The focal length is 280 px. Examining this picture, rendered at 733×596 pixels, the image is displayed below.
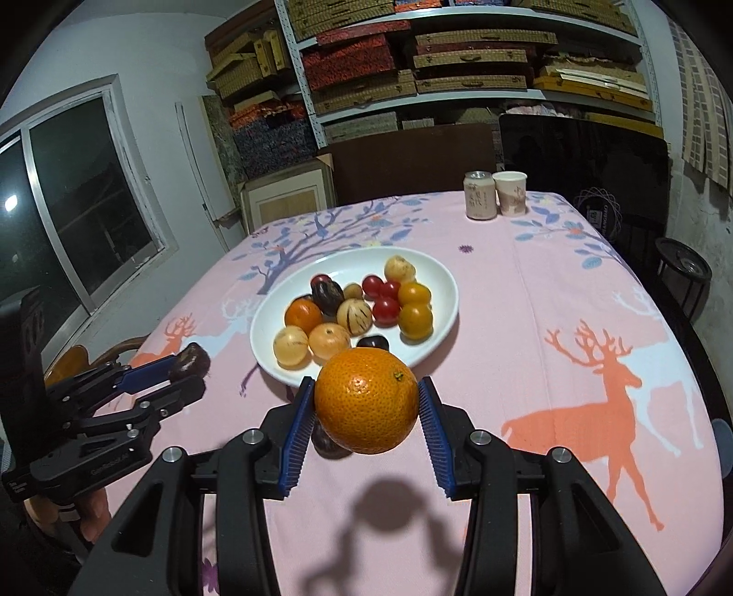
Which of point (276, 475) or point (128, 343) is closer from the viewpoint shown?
point (276, 475)

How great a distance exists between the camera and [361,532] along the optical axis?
0.542 feet

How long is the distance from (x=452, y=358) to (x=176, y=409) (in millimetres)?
250

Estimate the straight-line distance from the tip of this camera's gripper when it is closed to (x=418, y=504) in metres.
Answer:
0.12

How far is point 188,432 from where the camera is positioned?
265 mm

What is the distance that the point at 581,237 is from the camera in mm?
377

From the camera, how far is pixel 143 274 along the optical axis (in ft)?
3.54

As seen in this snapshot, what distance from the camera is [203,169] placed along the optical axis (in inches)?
51.52

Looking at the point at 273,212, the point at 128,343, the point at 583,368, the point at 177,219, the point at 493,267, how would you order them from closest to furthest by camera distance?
1. the point at 583,368
2. the point at 493,267
3. the point at 128,343
4. the point at 177,219
5. the point at 273,212

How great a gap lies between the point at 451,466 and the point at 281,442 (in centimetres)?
5.1

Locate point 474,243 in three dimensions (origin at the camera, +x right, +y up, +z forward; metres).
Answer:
(0.181, 0.119, 0.451)

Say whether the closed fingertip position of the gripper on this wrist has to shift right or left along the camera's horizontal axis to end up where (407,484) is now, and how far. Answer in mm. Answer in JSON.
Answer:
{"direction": "right", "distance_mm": 29}

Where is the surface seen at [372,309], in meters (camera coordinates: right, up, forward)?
(0.004, 0.003, 0.327)

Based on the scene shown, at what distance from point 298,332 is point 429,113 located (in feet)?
4.49

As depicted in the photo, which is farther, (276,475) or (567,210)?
(567,210)

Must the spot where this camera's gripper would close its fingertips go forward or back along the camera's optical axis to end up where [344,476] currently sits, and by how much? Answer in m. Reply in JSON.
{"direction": "forward", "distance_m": 0.078}

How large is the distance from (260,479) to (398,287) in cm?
29.8

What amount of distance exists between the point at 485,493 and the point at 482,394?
0.20 m

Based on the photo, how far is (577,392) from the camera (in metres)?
0.20

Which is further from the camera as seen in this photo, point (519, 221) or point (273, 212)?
point (273, 212)

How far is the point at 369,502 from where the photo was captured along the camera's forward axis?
0.18m

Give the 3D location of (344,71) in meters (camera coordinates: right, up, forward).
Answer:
(-0.112, 1.119, 0.949)

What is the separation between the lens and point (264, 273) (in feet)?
1.75

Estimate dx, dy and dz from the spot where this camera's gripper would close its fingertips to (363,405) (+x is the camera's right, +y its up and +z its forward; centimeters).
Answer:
(-0.3, 0.2, -2.6)

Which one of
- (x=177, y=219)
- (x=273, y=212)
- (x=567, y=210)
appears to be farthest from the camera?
(x=273, y=212)

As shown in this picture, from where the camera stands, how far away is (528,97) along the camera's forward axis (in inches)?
34.31

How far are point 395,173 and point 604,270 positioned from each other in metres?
1.19
